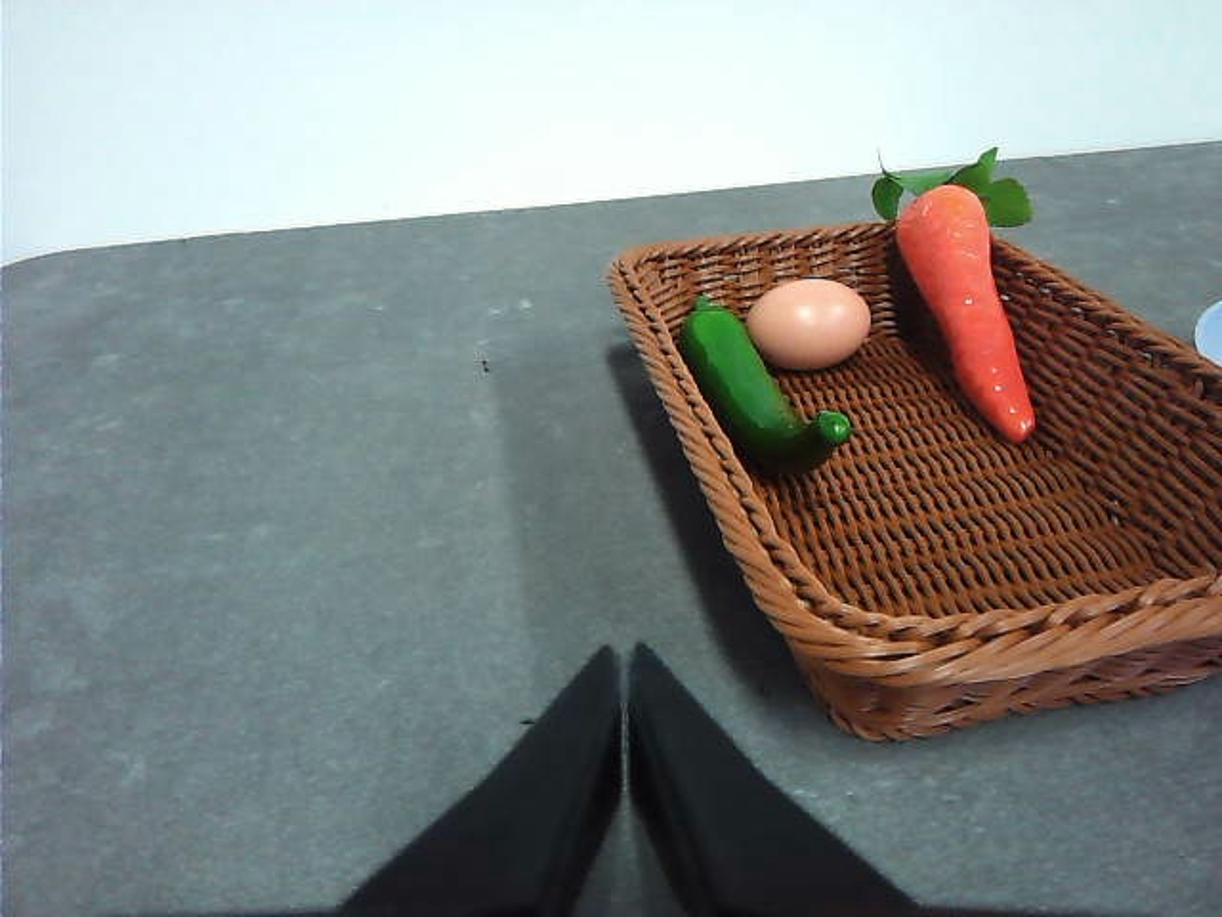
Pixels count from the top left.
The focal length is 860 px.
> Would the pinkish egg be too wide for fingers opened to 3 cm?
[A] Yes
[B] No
A
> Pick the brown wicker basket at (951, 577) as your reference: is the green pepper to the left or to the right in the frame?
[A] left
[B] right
A
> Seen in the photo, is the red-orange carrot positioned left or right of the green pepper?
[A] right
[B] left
A
